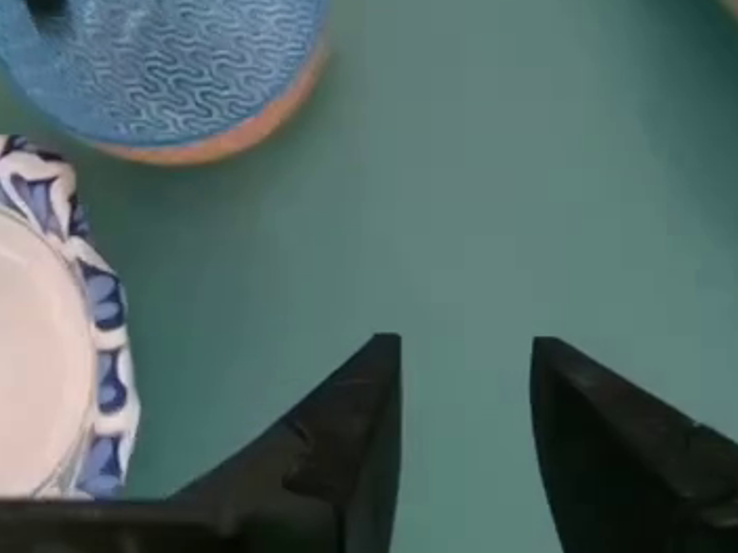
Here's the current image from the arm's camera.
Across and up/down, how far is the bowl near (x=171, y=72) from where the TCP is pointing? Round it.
Left: 10 cm, up: 3 cm.
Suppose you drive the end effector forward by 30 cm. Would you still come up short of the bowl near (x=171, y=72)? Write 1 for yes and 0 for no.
0
